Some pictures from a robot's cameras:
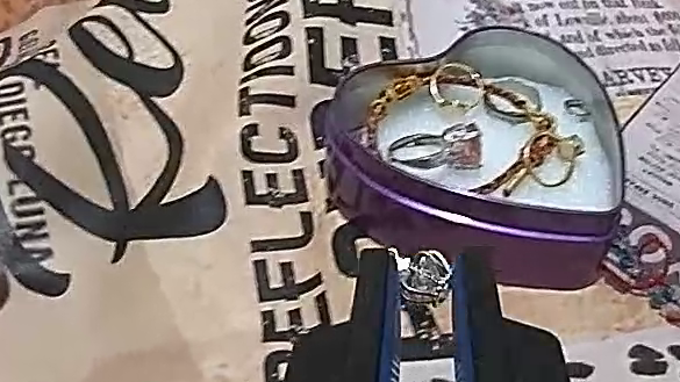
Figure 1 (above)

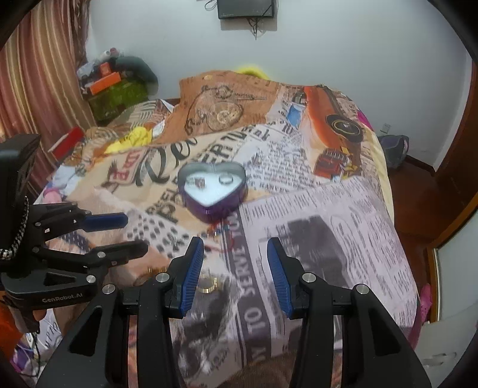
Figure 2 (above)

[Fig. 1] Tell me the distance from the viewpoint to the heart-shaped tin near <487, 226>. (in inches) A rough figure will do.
8 inches
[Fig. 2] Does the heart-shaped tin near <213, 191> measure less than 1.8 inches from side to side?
No
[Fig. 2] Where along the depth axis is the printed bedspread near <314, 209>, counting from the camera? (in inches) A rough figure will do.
10 inches
